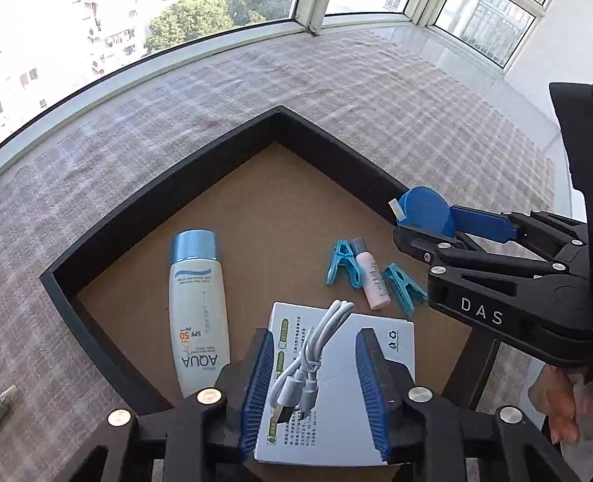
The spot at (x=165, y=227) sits 0.285m from the camera.
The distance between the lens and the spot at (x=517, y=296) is 0.091m.
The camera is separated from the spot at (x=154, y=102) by 0.388m.
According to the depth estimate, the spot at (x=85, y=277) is 0.230m from the camera.
